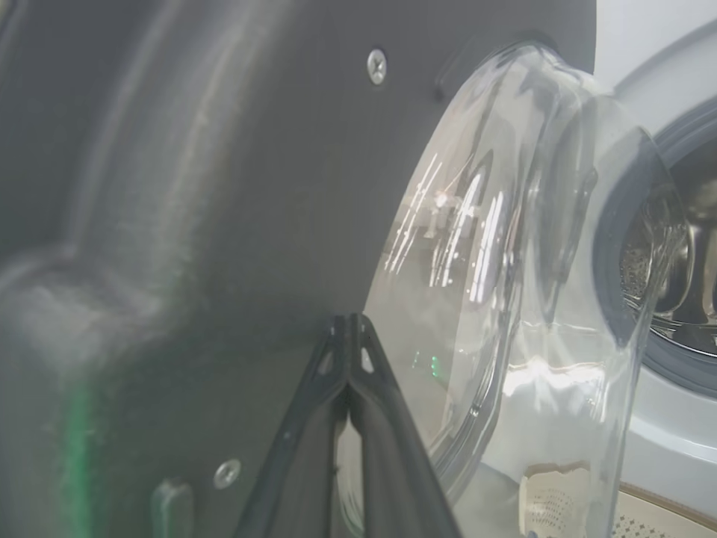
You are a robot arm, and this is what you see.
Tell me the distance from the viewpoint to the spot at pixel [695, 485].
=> 0.424 meters.
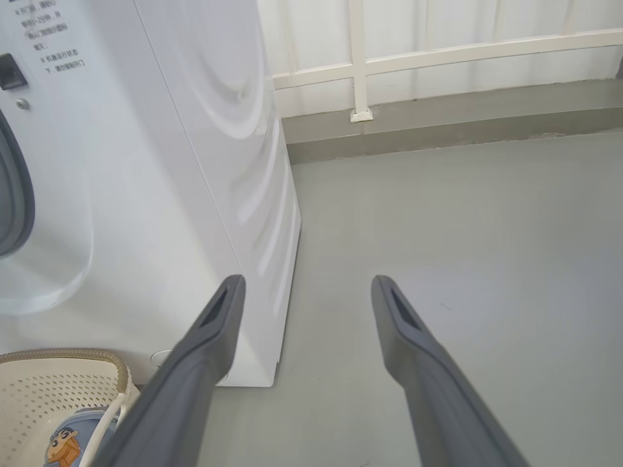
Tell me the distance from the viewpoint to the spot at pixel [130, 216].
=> 0.255 meters.
